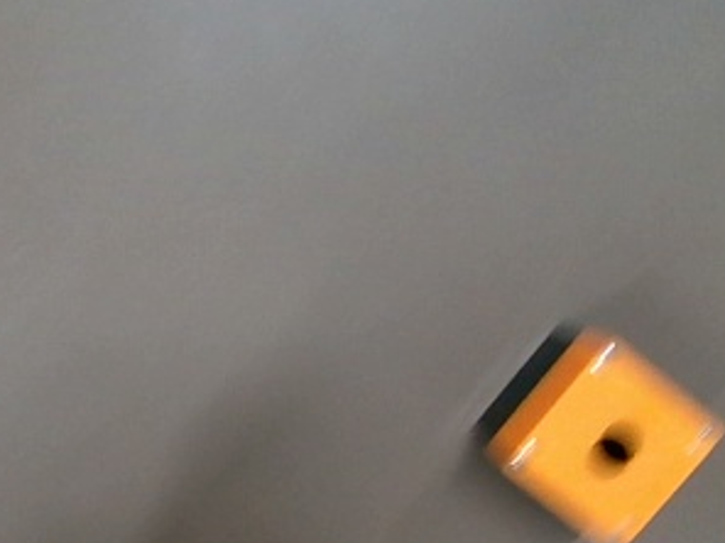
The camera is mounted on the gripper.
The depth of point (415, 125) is 0.50 meters.
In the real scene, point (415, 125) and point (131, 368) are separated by 0.19 meters, point to point.
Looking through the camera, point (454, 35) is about 0.50 meters away.
